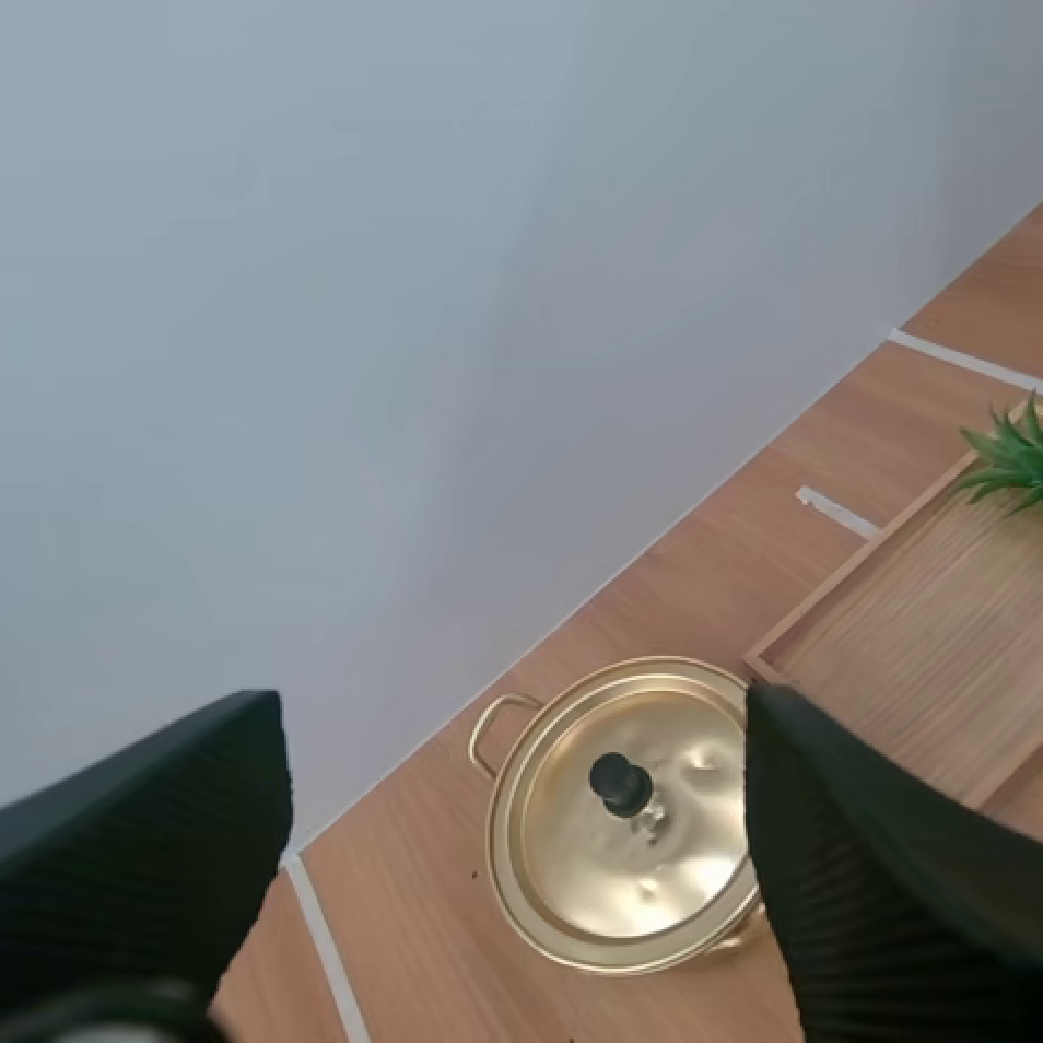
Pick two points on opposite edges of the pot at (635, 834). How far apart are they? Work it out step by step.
Physical size ≈ 16.3 cm
Edges: (610, 668), (627, 973)
Size in pixels = √((627 - 610)² + (973 - 668)²) = 305 px
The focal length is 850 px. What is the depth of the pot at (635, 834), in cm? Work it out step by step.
Depth = focal length · physical size / size in pixels = 850 · 16.3 / 305 = 45.4 cm
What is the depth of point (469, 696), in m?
0.626
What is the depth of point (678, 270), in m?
0.557
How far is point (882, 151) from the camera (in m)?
0.607
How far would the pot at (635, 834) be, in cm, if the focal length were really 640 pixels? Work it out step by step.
Depth = focal length · physical size / size in pixels = 640 · 16.3 / 305 = 34.2 cm
